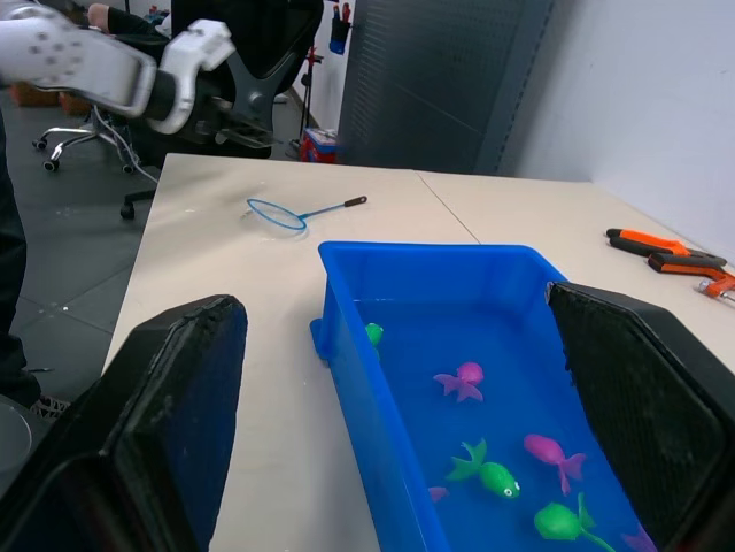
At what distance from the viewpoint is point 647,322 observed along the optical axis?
7.0 cm

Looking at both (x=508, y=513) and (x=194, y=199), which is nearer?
(x=508, y=513)

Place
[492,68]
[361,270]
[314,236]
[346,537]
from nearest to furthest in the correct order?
[346,537]
[361,270]
[314,236]
[492,68]

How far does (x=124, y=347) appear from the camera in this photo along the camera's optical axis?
0.218 ft

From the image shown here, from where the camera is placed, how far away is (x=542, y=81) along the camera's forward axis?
1007 millimetres

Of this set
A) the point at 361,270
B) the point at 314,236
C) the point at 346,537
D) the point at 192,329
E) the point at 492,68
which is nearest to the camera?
the point at 192,329

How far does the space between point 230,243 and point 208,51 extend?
0.639ft

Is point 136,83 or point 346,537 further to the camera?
point 136,83

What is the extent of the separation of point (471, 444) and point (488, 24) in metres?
0.94

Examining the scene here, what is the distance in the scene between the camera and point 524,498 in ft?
0.84

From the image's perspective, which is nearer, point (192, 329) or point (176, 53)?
point (192, 329)

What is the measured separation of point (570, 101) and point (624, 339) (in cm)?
102.6

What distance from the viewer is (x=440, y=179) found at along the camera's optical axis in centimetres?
77.3

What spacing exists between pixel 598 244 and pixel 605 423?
25.77 inches

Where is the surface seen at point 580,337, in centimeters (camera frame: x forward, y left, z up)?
(8.6, -4.1, -1.3)

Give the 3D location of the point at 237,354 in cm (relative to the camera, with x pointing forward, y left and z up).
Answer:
(9.5, 2.7, -1.7)

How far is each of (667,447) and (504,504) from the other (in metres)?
0.22

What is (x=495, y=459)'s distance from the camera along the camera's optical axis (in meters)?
0.28

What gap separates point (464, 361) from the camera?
13.86 inches

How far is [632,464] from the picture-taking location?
71mm

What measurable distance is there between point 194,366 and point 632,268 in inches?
26.15

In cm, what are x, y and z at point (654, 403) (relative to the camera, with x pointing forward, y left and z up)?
(6.6, -4.2, -1.9)

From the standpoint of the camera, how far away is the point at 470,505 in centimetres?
25.4
